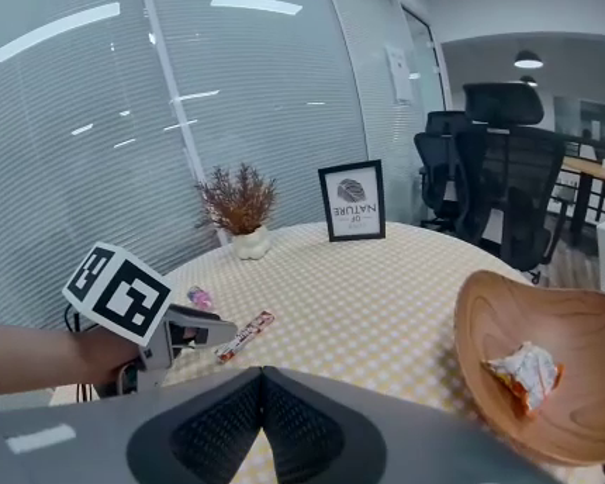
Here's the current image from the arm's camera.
Input: Please report the distance between the lens and the spot at pixel column 194, row 277.
Output: ~0.566 meters
Input: The spot at pixel column 225, row 228 or the spot at pixel column 352, row 130: which one is farther away from the camera?
Output: the spot at pixel column 352, row 130
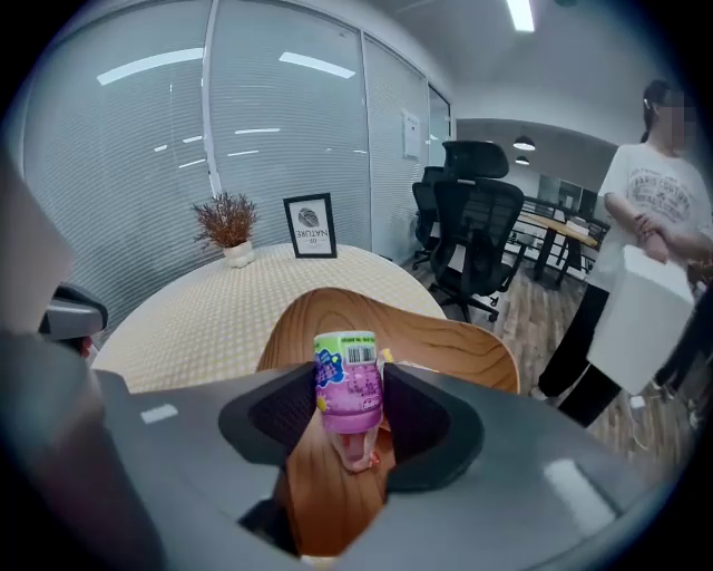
Input: Please report the distance between the lens and the small pink bottle at column 350, row 393.
Output: ~0.081 meters
Input: The spot at pixel column 390, row 134 or the spot at pixel column 417, row 386: which one is farther away from the camera?
Output: the spot at pixel column 390, row 134
